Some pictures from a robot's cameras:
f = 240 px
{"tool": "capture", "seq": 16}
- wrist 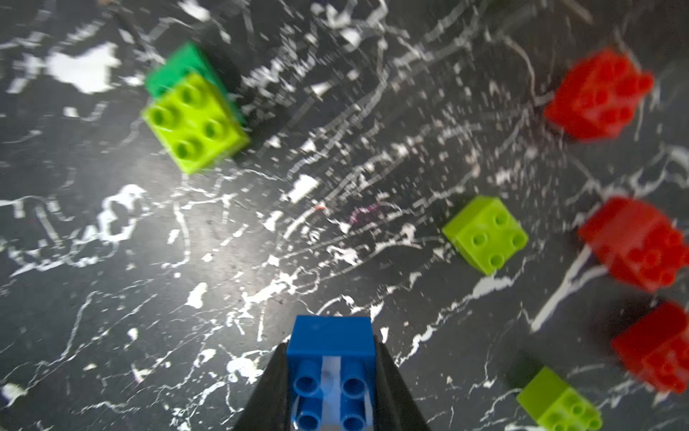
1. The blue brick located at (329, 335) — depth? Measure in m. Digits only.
0.09
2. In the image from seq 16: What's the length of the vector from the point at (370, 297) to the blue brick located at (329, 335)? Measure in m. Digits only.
0.08
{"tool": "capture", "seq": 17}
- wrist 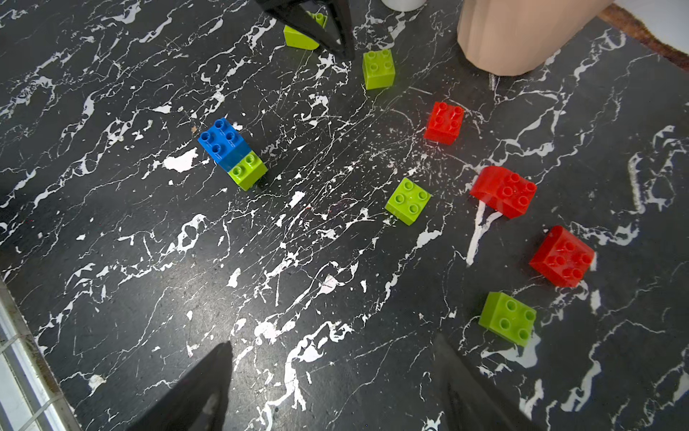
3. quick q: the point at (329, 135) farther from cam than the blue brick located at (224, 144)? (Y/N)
Y
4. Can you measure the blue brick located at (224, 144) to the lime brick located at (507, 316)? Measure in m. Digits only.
0.29
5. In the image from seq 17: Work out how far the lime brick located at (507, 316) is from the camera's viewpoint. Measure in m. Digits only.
0.21
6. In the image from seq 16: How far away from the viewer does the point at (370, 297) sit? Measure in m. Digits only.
0.17
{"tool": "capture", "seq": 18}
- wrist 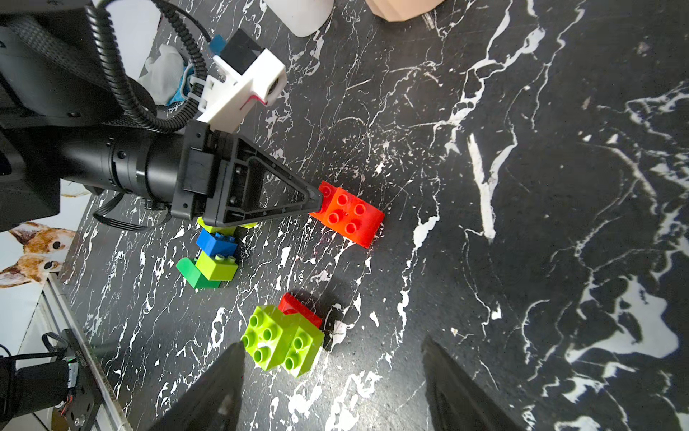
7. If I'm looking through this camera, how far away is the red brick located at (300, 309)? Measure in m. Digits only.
0.22
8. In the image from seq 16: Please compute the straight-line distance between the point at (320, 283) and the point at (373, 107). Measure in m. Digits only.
0.11
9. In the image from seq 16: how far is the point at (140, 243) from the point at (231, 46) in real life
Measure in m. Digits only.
0.13
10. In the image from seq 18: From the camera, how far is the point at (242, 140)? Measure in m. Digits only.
0.18
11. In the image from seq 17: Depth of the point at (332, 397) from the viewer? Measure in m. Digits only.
0.22
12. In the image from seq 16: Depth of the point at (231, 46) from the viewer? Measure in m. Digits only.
0.14
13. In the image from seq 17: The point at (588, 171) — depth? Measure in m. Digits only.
0.26
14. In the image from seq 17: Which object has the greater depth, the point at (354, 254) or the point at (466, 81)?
point at (466, 81)
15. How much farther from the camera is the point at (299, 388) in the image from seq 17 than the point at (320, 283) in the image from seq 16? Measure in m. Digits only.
0.06
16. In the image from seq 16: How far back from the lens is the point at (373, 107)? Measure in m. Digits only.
0.15
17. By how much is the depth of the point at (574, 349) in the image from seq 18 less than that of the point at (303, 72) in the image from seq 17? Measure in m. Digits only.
0.15
